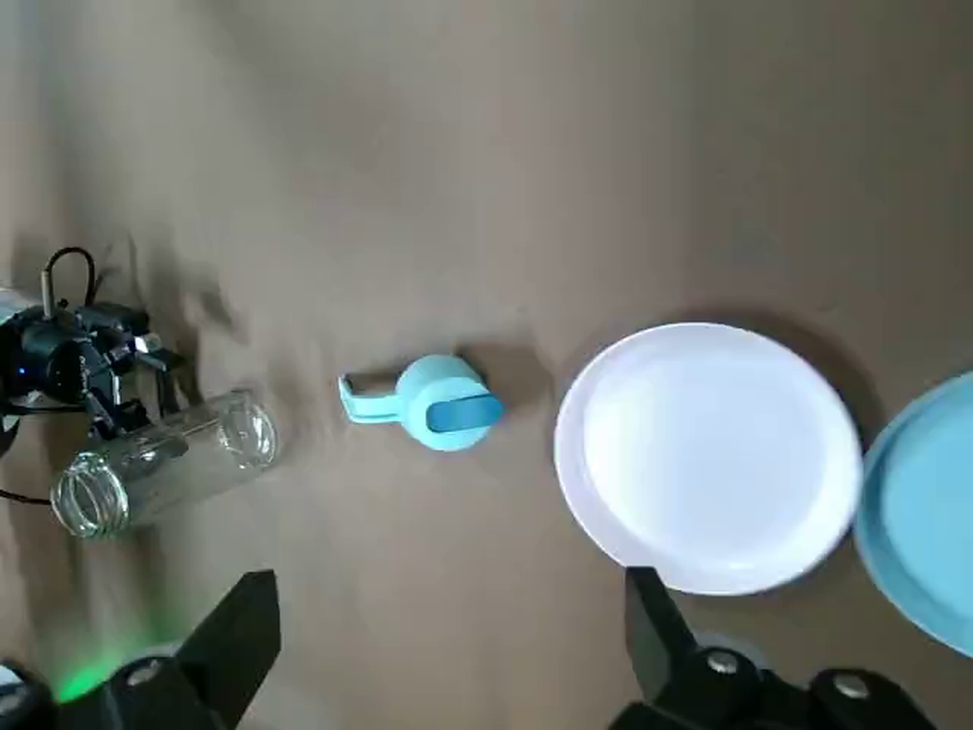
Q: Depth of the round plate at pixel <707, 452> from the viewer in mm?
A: Maybe 385 millimeters.
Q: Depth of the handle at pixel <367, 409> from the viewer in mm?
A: Maybe 425 millimeters.
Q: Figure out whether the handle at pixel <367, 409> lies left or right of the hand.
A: Should be left.
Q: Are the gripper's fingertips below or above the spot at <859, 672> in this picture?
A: In the picture, the gripper's fingertips are above the spot at <859, 672>.
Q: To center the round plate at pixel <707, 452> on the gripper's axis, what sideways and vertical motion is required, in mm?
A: The gripper should go 151 millimeters right and 28 millimeters down.
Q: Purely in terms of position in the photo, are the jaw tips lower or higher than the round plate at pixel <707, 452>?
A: The jaw tips are lower in the photo.
